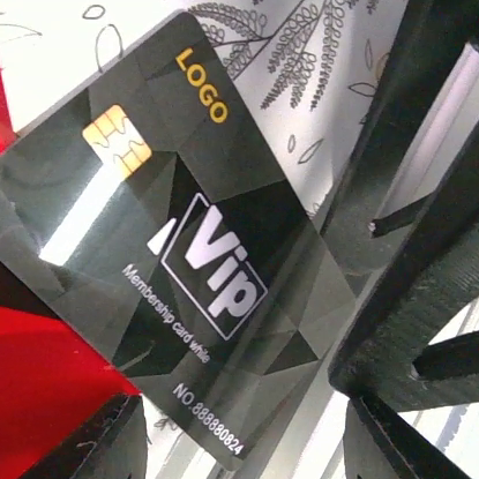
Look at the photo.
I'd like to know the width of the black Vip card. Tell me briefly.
Measured across, the black Vip card comes to 53mm.

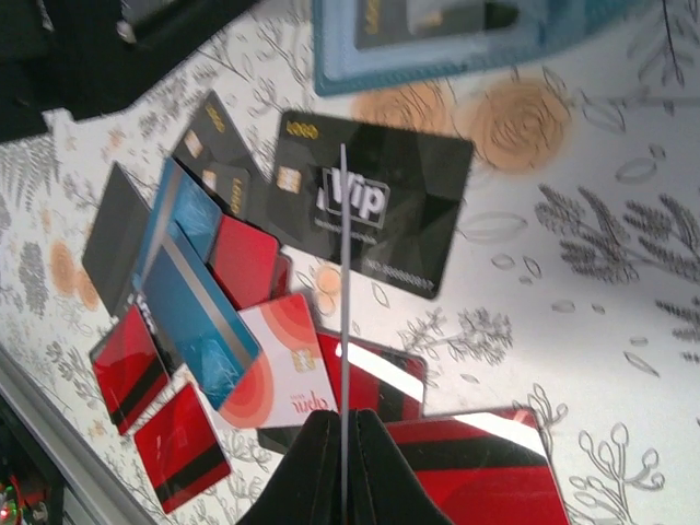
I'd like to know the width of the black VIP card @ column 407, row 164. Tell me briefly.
Measured across, the black VIP card @ column 407, row 164 comes to 47mm.

